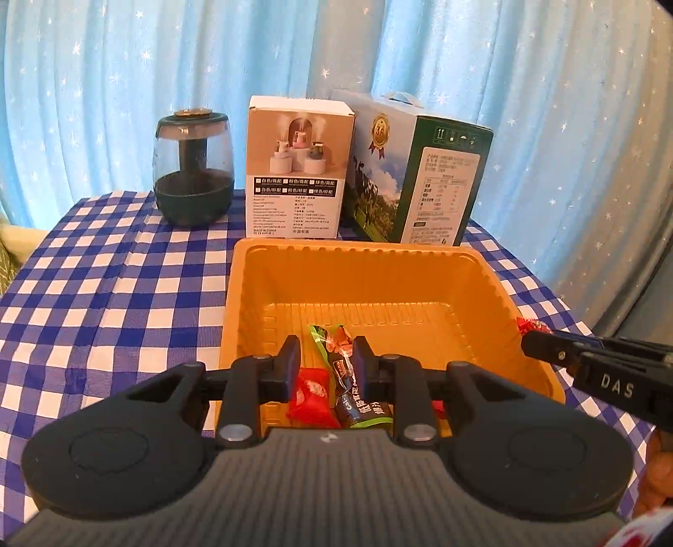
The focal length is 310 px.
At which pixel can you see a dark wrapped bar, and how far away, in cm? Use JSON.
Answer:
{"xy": [348, 404], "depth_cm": 22.7}

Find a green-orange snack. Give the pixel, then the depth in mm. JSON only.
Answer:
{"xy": [326, 338], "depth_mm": 280}

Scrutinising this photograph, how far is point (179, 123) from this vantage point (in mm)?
362

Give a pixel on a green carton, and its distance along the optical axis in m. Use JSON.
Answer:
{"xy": [425, 176], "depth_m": 0.350}

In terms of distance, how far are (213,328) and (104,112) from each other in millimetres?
710

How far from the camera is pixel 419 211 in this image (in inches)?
14.89

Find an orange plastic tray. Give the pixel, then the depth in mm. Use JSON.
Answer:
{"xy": [483, 291], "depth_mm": 315}

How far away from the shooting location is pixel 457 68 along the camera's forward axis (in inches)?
20.54

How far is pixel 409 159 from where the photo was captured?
0.330m

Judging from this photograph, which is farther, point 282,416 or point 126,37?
point 126,37

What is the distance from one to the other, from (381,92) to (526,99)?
0.365 metres

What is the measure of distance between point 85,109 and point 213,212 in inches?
22.90

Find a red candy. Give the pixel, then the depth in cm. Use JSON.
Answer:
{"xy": [310, 398], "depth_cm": 22.1}

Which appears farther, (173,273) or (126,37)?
(126,37)

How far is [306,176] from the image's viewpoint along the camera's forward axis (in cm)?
40.2

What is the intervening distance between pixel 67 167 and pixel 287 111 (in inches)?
30.45

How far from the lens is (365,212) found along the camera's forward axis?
17.40 inches

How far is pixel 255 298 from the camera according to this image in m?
0.291

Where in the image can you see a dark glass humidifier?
(192, 168)

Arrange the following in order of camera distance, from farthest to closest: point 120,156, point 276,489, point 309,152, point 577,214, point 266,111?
point 577,214 > point 120,156 > point 309,152 > point 266,111 > point 276,489

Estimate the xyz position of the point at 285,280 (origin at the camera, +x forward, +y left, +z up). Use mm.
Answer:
(320, 44, -13)

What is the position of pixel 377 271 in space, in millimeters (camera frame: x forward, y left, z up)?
(332, -52, -5)

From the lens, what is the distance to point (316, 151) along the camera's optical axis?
38.4cm
